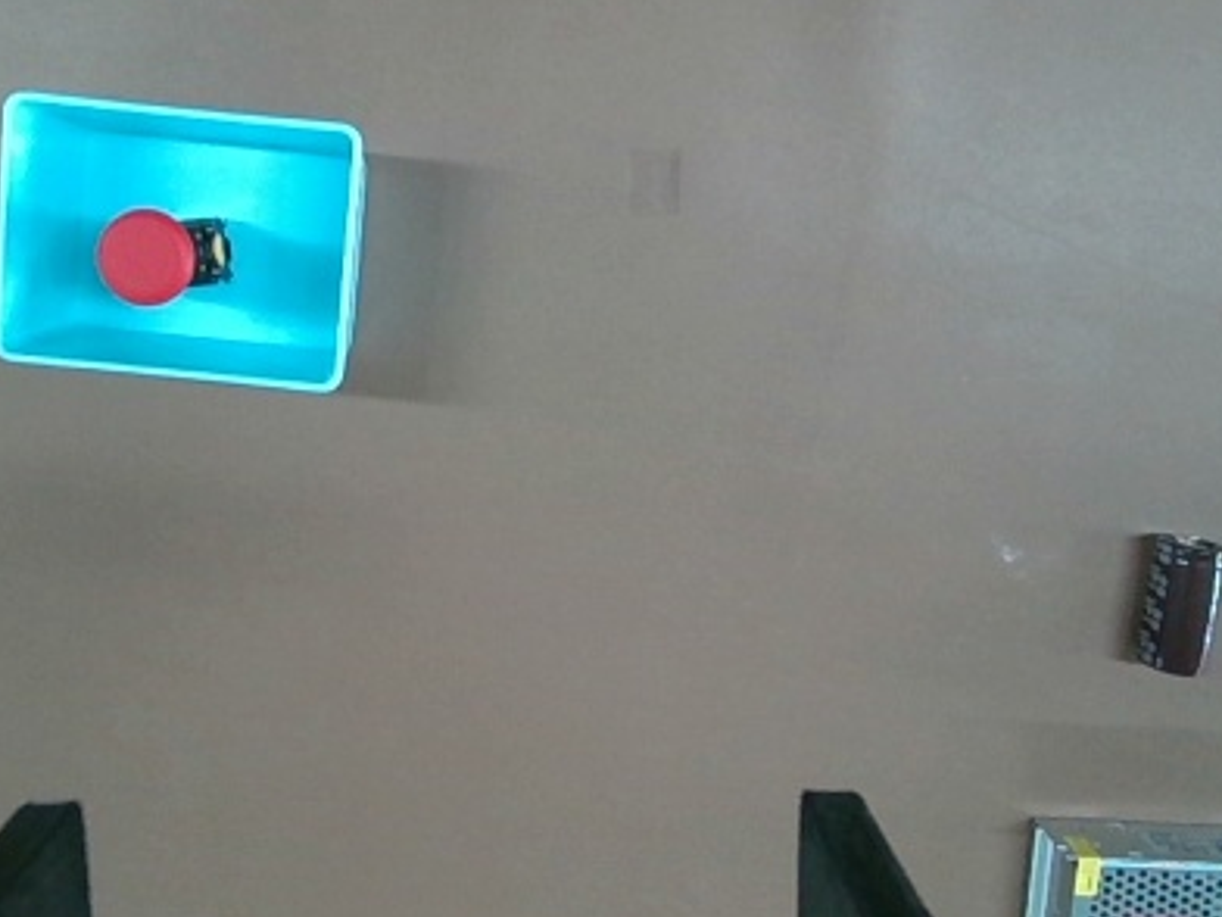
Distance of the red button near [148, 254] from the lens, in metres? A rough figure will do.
0.48 metres.
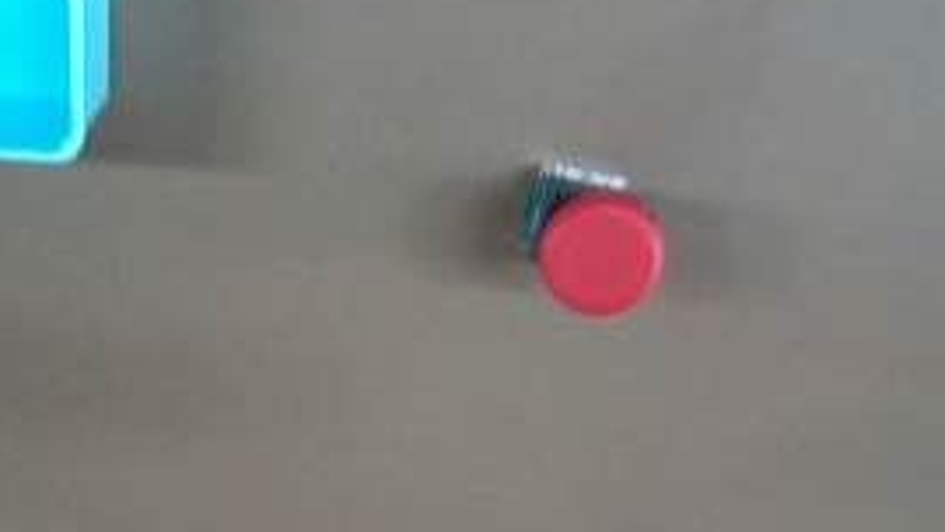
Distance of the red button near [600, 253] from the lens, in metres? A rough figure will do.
0.42 metres.
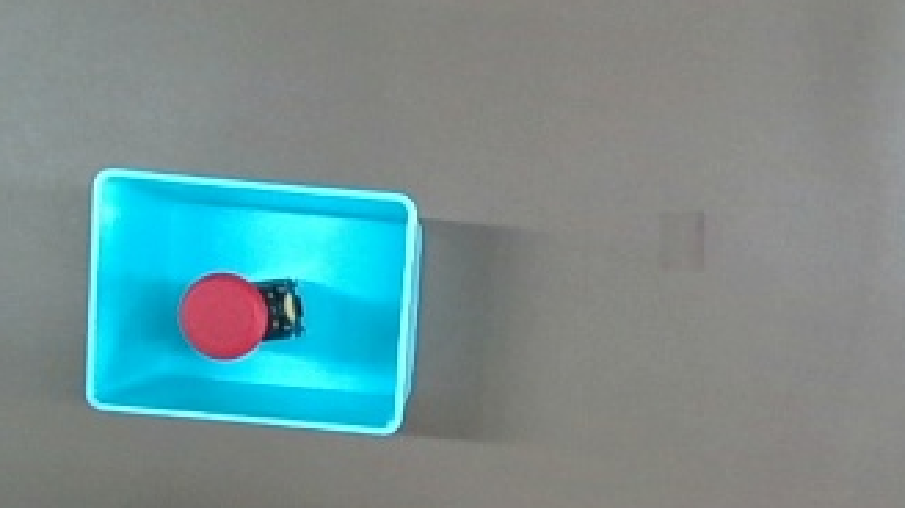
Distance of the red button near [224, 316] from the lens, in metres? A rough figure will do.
0.48 metres.
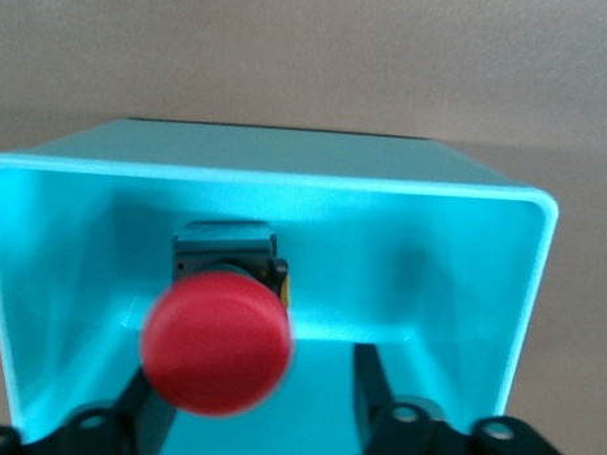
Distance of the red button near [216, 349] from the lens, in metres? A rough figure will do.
0.14 metres.
